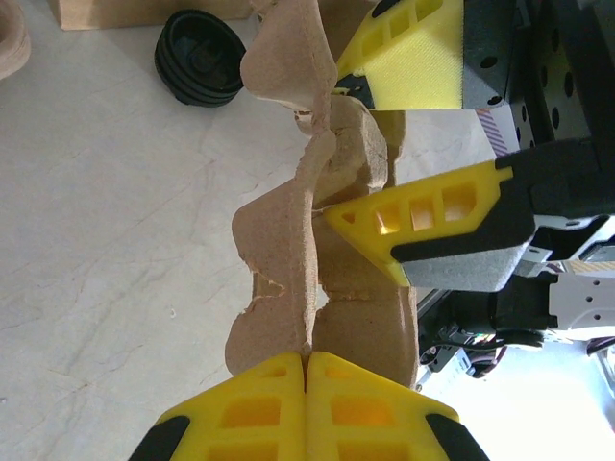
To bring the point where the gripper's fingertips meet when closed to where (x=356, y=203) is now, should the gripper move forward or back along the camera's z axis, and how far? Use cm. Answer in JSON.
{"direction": "forward", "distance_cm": 3.6}

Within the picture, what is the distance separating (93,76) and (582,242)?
40.3 cm

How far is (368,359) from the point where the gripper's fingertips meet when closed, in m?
0.07

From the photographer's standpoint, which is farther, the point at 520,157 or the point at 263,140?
the point at 263,140

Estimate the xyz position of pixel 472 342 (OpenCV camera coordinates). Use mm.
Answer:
(241, 157, 531)

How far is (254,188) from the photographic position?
41.9cm

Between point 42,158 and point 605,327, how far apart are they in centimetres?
54.3

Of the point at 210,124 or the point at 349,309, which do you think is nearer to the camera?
the point at 349,309

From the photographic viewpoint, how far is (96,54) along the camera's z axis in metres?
0.36

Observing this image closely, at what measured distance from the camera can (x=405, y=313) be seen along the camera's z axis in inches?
6.23

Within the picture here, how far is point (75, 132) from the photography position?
0.34 metres

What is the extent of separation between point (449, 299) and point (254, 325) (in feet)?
1.52

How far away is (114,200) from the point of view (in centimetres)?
34.7

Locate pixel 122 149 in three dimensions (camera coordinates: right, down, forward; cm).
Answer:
(-17.1, -7.9, 35.8)

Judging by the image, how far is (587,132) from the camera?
0.308ft

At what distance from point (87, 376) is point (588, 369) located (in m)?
0.82

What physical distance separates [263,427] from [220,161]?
1.212 ft

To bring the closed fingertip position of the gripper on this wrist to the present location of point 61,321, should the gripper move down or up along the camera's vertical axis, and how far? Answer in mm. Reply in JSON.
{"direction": "down", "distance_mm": 39}

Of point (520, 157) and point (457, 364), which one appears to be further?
point (457, 364)

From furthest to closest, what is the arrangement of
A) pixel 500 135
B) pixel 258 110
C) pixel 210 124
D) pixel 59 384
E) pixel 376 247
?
pixel 500 135, pixel 258 110, pixel 210 124, pixel 59 384, pixel 376 247

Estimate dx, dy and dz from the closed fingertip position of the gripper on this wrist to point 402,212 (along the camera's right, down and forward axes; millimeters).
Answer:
(30, -41, 24)

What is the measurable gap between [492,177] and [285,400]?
0.254ft

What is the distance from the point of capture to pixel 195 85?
0.35 metres

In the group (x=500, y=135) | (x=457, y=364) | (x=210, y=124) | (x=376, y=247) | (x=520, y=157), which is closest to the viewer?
(x=520, y=157)

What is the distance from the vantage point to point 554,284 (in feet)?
1.32

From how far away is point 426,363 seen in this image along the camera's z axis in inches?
19.41

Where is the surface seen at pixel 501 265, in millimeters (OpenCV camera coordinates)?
(56, 10, 106)
